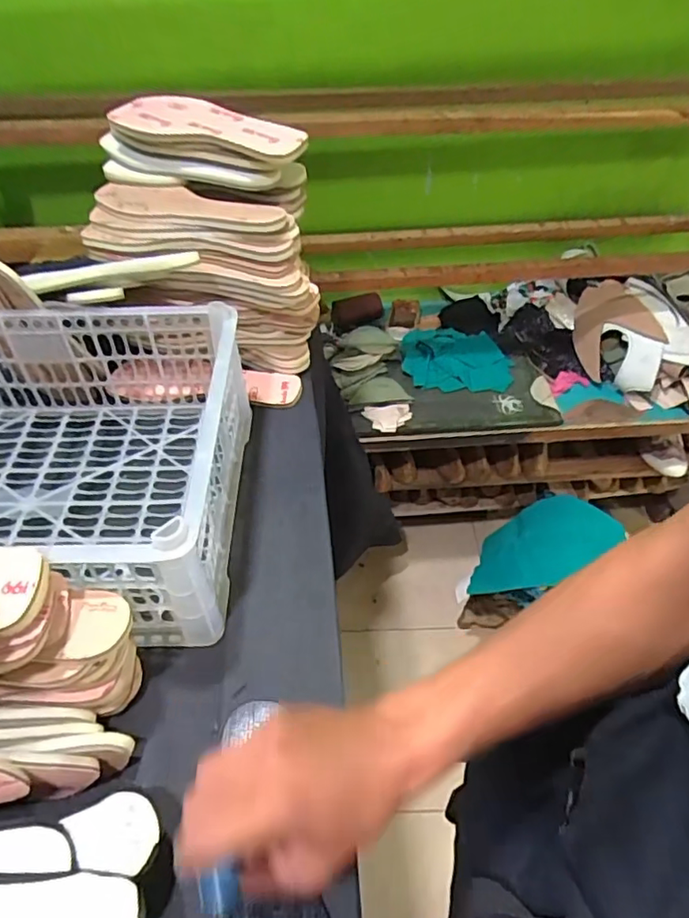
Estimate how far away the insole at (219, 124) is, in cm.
67.4
